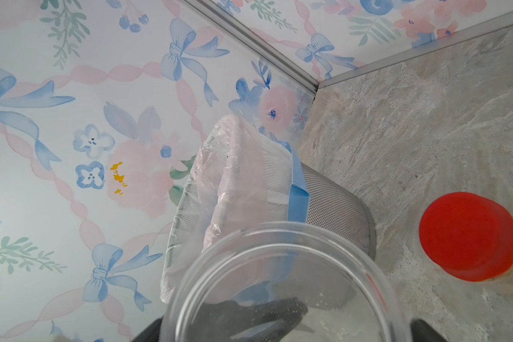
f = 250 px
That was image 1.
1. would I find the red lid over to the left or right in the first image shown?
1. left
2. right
2
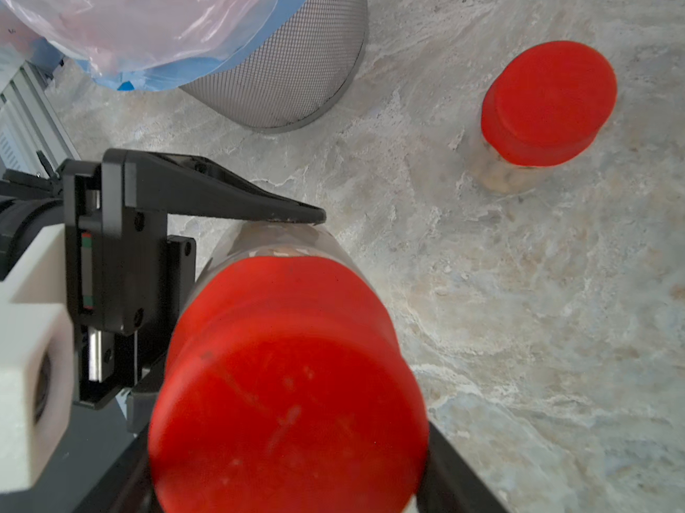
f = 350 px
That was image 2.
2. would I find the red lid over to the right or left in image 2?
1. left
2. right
2
